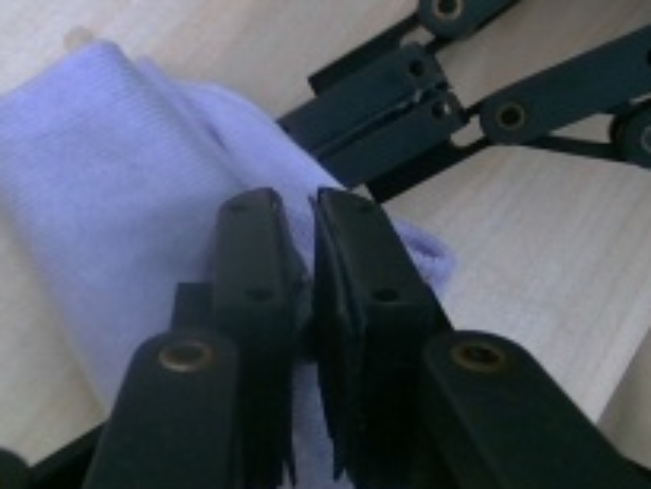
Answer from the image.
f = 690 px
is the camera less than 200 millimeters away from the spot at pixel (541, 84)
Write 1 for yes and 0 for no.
1
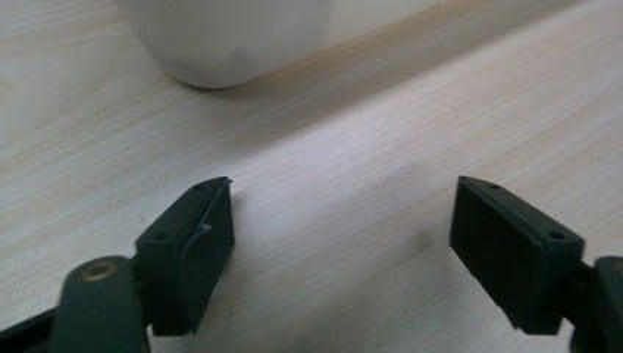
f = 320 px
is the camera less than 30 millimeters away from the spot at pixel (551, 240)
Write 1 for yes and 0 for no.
0
